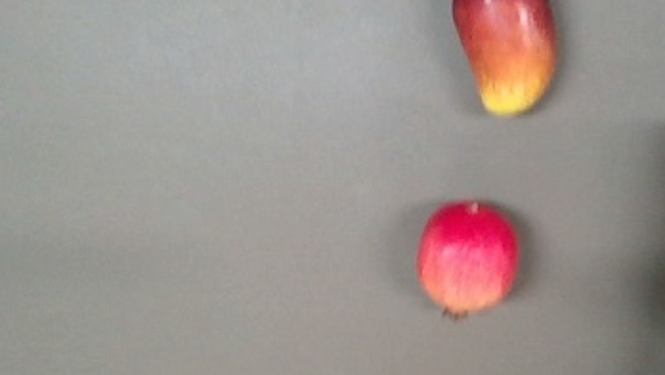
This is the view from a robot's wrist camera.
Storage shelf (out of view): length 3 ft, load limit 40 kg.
(1) What's the grasp width for the evenly red round fruit at pixel x=469, y=257? Use a full sentence.
Solution: A gripper closing on the evenly red round fruit at pixel x=469, y=257 needs an opening of about 73 millimeters.
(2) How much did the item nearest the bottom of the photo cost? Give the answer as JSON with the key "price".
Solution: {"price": "can't tell from the photo"}
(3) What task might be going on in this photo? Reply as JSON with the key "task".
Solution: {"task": "probably picking up or sorting items on a plain surface, though no action is visible yet"}
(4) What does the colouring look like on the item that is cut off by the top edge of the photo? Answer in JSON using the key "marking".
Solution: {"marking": "dark red fading through orange to a yellow tip, with streaky blending"}
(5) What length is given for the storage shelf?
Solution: 3 ft
